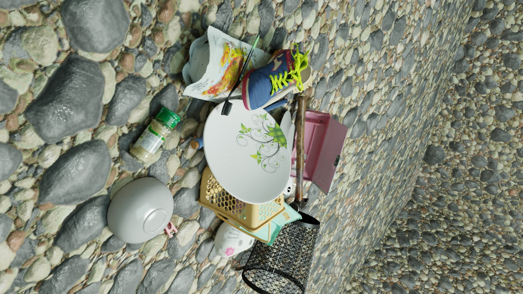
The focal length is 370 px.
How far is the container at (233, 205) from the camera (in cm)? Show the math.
Endpoints: (201, 179), (283, 211)
True size ≈ 20.9 cm
Size in pixels = √((283 − 201)² + (211 − 179)²) = 88 px
Distance from the camera = focal length × true size ÷ size in pixels = 370 × 20.9 ÷ 88 = 87.9 cm
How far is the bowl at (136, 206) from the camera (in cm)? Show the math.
Endpoints: (107, 210), (173, 210)
True size ≈ 13.0 cm
Size in pixels = 173 − 107 = 66 px
Distance from the camera = focal length × true size ÷ size in pixels = 370 × 13.0 ÷ 66 = 72.9 cm
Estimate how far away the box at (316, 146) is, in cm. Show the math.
Endpoints: (328, 113), (306, 180)
True size ≈ 21.4 cm
Size in pixels = √((328 − 306)² + (180 − 113)²) = 71 px
Distance from the camera = focal length × true size ÷ size in pixels = 370 × 21.4 ÷ 71 = 111.5 cm
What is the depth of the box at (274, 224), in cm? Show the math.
Endpoints: (236, 227), (301, 217)
True size ≈ 17.6 cm
Size in pixels = √((301 − 236)² + (227 − 217)²) = 66 px
Distance from the camera = focal length × true size ÷ size in pixels = 370 × 17.6 ÷ 66 = 98.7 cm
